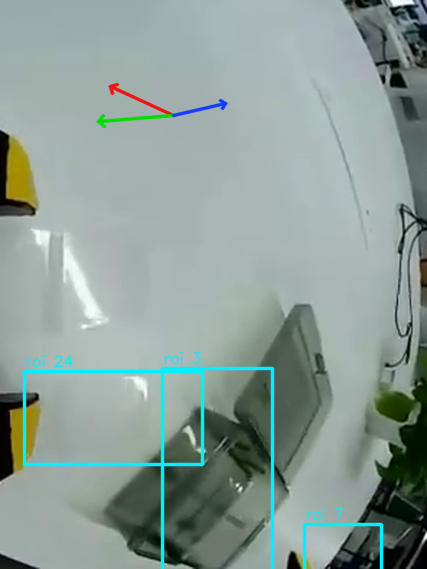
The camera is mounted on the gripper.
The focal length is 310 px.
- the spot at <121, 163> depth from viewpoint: 16.2 centimetres
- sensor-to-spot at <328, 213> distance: 34.6 centimetres
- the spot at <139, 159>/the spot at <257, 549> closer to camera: the spot at <139, 159>
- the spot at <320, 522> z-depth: 57.2 centimetres
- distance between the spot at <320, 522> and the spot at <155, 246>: 80.7 centimetres
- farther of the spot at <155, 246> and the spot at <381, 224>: the spot at <381, 224>
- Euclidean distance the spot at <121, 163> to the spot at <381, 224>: 53.7 centimetres
